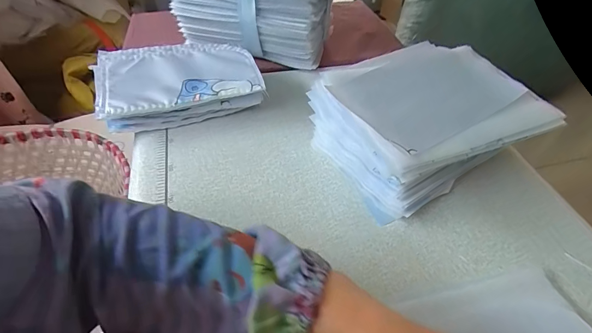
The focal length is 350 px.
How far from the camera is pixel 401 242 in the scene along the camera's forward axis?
371 millimetres

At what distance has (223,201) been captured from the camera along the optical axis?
40.1 centimetres

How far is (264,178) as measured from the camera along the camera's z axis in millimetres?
424

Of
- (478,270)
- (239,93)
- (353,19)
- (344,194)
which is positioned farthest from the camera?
(353,19)

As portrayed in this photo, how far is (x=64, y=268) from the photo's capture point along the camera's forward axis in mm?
239

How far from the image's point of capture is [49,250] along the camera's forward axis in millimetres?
235

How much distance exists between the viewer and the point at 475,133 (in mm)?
365

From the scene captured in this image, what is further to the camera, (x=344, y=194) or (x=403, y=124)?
(x=344, y=194)

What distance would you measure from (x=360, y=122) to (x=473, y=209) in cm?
17.4

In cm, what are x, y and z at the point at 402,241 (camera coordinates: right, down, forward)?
(11.4, 8.0, 37.2)

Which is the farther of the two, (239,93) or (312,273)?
(239,93)

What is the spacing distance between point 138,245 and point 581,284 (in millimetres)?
411

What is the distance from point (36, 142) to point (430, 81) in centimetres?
86.0

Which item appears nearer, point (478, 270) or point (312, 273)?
point (312, 273)

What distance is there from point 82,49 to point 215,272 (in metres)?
1.616

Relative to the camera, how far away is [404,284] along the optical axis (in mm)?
336

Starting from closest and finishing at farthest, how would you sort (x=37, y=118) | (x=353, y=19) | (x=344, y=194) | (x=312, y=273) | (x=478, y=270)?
1. (x=312, y=273)
2. (x=478, y=270)
3. (x=344, y=194)
4. (x=353, y=19)
5. (x=37, y=118)

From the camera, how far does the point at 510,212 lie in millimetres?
405

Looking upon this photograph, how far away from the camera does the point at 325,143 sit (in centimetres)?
44.8

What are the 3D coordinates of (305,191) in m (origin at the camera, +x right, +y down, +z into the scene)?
(0.011, 0.030, 0.413)

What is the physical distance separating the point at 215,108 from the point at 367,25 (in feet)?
1.371

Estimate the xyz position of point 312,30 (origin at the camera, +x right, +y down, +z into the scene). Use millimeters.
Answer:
(25, -210, 535)

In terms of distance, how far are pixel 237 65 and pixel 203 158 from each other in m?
0.154
